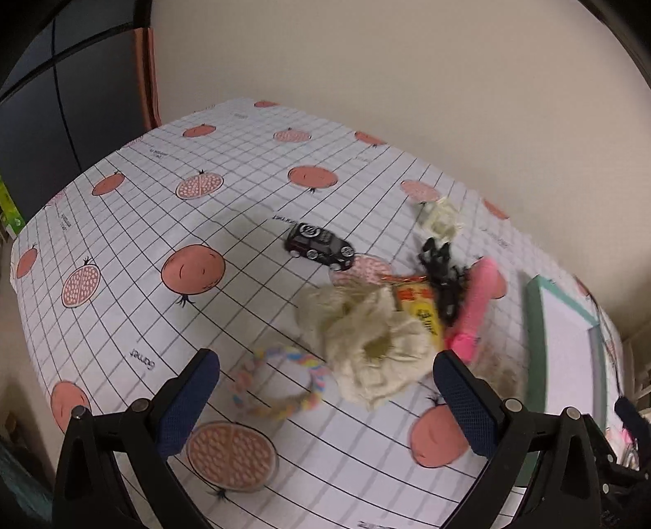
Which one is less deep in the scene, point column 387, row 149 or point column 200, row 186? Tell me briefly.
Going with point column 200, row 186.
Estimate the camera's range to point column 235, row 293. Tell me briefly.
Approximately 8.9in.
By how much does the camera's distance to point column 224, row 207 exceed its distance to point column 308, row 309? Tell me briefly.
Close to 3.4in.
I'd like the distance from the camera to point column 301, row 329. Tell me briefly.
8.4in or so.
From the camera, how far is point column 522, row 240? Answer in a sentence.
Point column 522, row 240 sits about 14.6in away.
How far would I have to move to get from point column 301, row 329 to point column 308, row 309 in a straight line? Tell me briefly.
Close to 0.8in.
